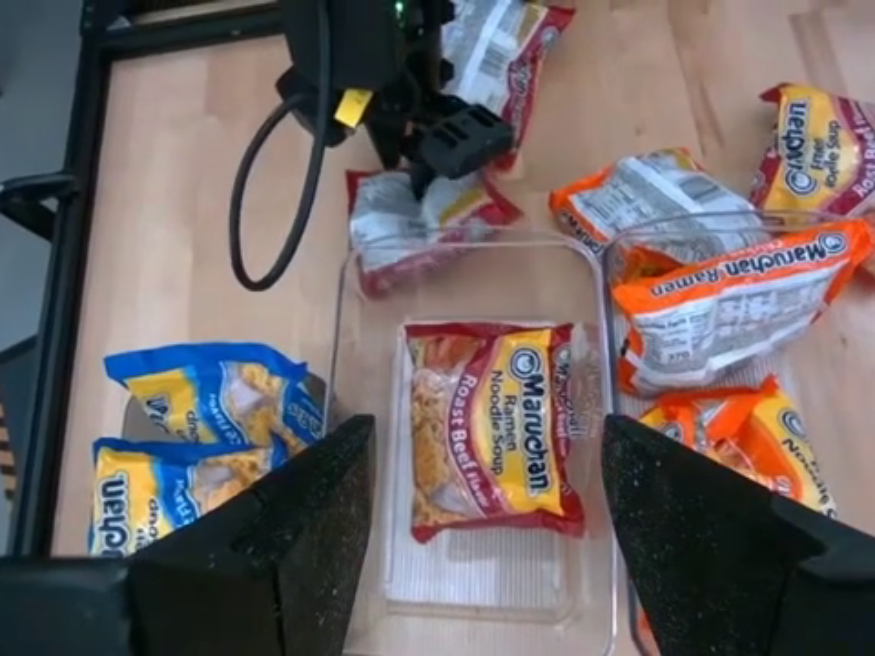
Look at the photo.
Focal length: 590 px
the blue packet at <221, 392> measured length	117 mm
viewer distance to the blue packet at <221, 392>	344 mm
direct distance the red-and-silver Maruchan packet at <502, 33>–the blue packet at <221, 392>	351 mm
